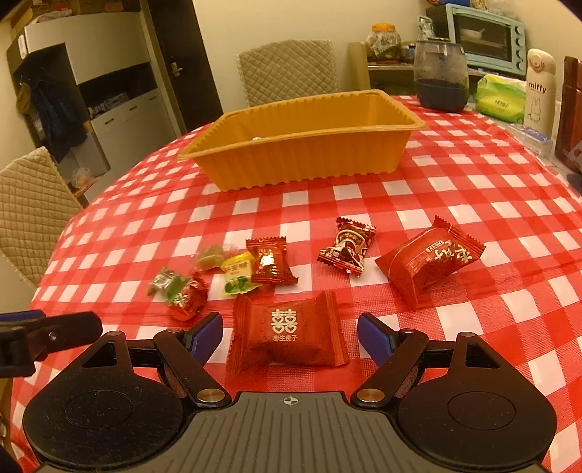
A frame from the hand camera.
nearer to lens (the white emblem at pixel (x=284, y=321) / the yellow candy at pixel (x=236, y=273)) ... white emblem
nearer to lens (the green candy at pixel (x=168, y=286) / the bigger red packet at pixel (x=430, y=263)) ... bigger red packet
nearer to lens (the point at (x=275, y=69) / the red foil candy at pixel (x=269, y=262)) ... red foil candy at pixel (x=269, y=262)
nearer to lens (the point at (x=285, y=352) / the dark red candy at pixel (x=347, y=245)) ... point at (x=285, y=352)
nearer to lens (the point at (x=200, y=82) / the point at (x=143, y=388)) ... point at (x=143, y=388)
